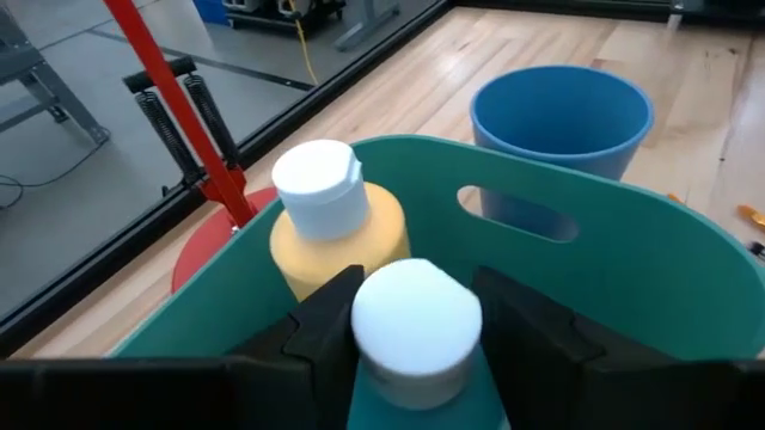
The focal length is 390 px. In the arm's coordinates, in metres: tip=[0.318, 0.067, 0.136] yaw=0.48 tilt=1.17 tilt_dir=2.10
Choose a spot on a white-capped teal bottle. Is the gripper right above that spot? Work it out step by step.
White-capped teal bottle: pixel (415, 329)
Going straight down, the gripper lands: below the image
Offset right in the image ~ -0.002 m
Offset up in the image ~ -0.024 m (measured parallel to the ground, though from here the point appears above the landing spot)
Image right, in the arm's axes = (cos(yaw), sin(yaw)) = (cos(0.48), sin(0.48)) = (0.887, 0.462)
Image up, in the arm's axes = (-sin(yaw), cos(yaw)) = (-0.462, 0.887)
Move = offset right * image right + offset up * image up = -0.002 * (0.887, 0.462) + (-0.024) * (-0.462, 0.887) = (0.009, -0.022) m
Goal = tip + move = (0.318, 0.067) + (0.009, -0.022) = (0.327, 0.045) m
Distance to move = sqrt(0.009**2 + (-0.022)**2) = 0.024 m
Lined up (within 0.02 m)? 0.024 >= 0.02, so no
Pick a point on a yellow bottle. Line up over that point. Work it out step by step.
Yellow bottle: pixel (331, 227)
Going straight down, the gripper lands: below the image
Offset right in the image ~ -0.027 m
Offset up in the image ~ 0.018 m
Image right, in the arm's axes = (cos(yaw), sin(yaw)) = (cos(0.48), sin(0.48)) = (0.887, 0.462)
Image up, in the arm's axes = (-sin(yaw), cos(yaw)) = (-0.462, 0.887)
Move = offset right * image right + offset up * image up = -0.027 * (0.887, 0.462) + 0.018 * (-0.462, 0.887) = (-0.032, 0.003) m
Goal = tip + move = (0.318, 0.067) + (-0.032, 0.003) = (0.286, 0.070) m
Distance to move = sqrt((-0.032)**2 + 0.003**2) = 0.032 m
Lined up before the move (within 0.02 m)? 0.032 >= 0.02, so no
